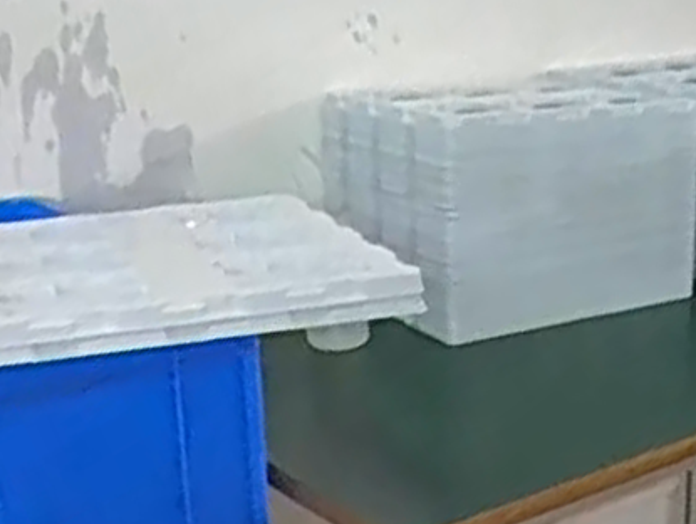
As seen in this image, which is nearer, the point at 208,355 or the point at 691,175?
the point at 208,355

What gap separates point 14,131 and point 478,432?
0.556 m

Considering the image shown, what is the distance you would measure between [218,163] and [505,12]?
0.484m

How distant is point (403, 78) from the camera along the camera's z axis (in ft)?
4.886

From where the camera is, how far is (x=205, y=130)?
1.362 metres

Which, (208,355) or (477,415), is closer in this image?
(208,355)

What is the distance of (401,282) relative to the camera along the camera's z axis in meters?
0.773

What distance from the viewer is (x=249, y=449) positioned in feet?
2.933

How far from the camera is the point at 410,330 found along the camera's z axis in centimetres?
124.7

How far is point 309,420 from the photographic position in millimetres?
1261

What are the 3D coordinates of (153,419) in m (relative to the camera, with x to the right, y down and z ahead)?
(-0.132, 0.107, 0.850)

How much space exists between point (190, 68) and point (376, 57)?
240mm

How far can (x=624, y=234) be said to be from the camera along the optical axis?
1297 millimetres

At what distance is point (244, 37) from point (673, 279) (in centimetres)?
53.7

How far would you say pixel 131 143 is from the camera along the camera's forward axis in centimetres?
130.7

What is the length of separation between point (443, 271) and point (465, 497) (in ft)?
0.872

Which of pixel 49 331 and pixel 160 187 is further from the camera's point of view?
pixel 160 187

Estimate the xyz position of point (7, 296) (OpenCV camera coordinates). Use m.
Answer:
(-0.210, 0.022, 0.790)

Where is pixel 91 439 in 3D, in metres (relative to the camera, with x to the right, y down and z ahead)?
(-0.169, 0.117, 0.831)

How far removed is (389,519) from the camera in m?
1.312

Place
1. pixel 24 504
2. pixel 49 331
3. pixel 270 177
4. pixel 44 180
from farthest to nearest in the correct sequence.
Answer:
pixel 270 177 → pixel 44 180 → pixel 24 504 → pixel 49 331

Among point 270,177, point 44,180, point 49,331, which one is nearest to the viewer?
point 49,331

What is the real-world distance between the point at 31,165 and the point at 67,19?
0.481 feet
